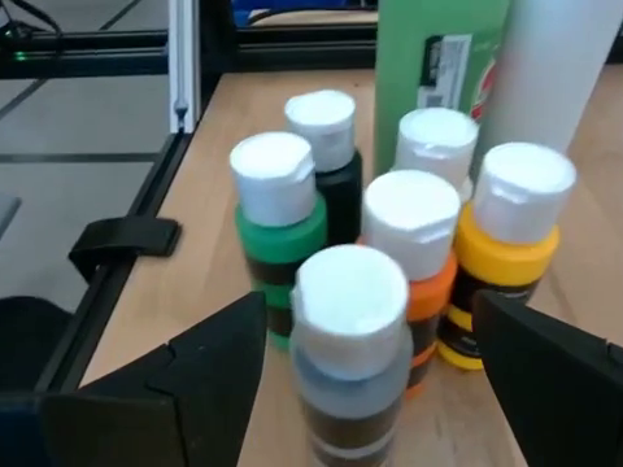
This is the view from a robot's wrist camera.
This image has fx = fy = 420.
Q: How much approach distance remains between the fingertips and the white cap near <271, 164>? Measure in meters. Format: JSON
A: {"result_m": 0.039}
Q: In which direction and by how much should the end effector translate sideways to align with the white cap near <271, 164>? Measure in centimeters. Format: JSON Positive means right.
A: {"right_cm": -2.8}
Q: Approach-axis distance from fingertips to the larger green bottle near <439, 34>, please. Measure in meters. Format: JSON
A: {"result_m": 0.072}
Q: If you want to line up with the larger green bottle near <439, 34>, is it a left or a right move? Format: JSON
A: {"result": "right"}
